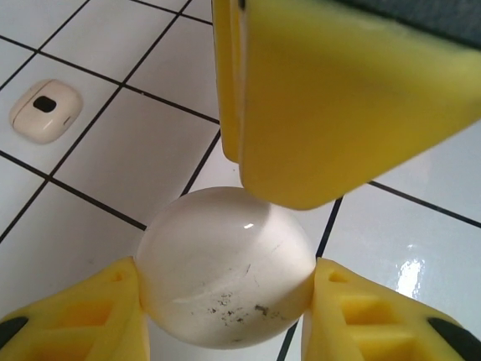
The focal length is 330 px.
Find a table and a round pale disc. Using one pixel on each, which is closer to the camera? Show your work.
Table: pixel (117, 169), depth: about 25.1 cm
Round pale disc: pixel (218, 243), depth: about 7.6 cm
Depths: 7.6 < 25.1
Closer: round pale disc
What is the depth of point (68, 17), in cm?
33.6
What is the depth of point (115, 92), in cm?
28.6
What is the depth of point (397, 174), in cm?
23.8
